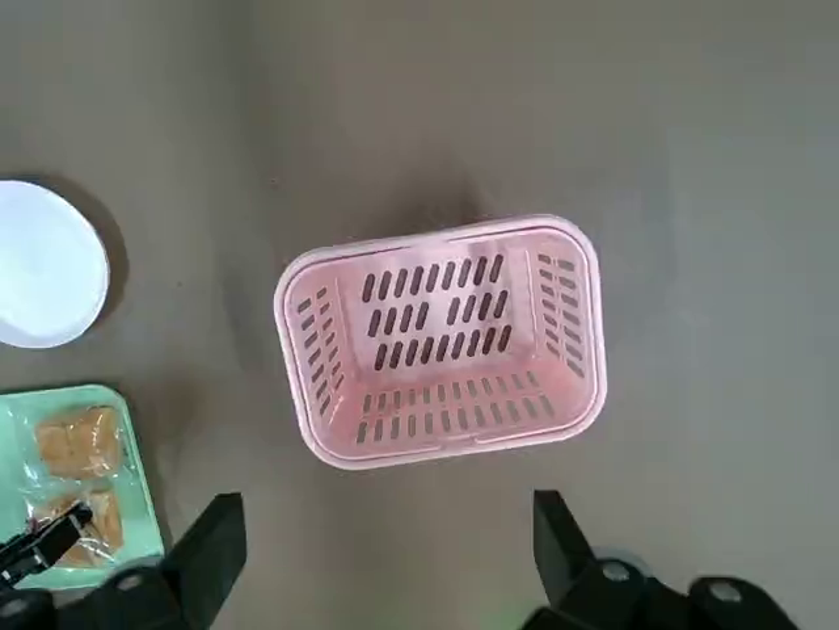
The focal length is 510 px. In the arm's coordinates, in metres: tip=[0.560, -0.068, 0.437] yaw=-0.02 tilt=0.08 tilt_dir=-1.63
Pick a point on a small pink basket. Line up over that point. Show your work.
Small pink basket: pixel (452, 341)
Spot straight below the gripper: (415, 290)
Gap right in the picture ≈ 0.043 m
Gap up in the picture ≈ -0.062 m
Picture right, in the arm's axes = (cos(yaw), sin(yaw)) = (cos(-0.02), sin(-0.02)) = (1.000, -0.020)
Picture up, in the arm's axes = (-sin(yaw), cos(yaw)) = (0.020, 1.000)
Move = gap right * picture right + gap up * picture up = 0.043 * (1.000, -0.020) + (-0.062) * (0.020, 1.000) = (0.042, -0.063) m
New position = tip + move = (0.560, -0.068) + (0.042, -0.063) = (0.602, -0.131) m
Distance to move = sqrt(0.042^2 + (-0.063)^2) = 0.076 m
Lined up to begin with (within 0.02 m)? 0.076 >= 0.02, so no
